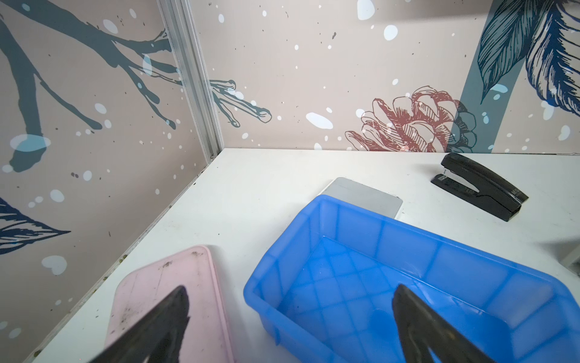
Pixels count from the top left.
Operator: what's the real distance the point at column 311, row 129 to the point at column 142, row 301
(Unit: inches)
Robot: approximately 16.3 inches
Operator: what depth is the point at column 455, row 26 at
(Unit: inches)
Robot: approximately 14.0 inches
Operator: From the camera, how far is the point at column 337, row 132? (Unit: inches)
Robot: approximately 18.8 inches
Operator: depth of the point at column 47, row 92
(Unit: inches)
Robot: approximately 9.1 inches
